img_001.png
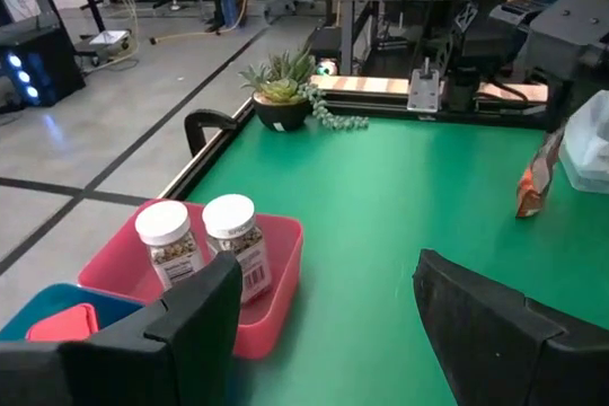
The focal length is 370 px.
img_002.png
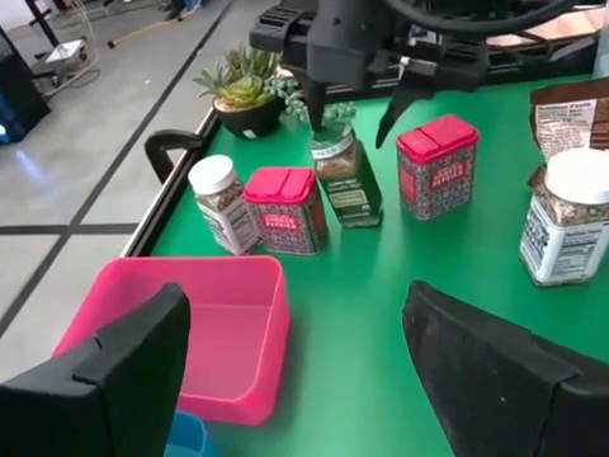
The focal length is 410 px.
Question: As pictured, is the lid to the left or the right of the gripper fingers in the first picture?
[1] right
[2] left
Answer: [2] left

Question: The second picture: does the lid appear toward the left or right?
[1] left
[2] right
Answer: [2] right

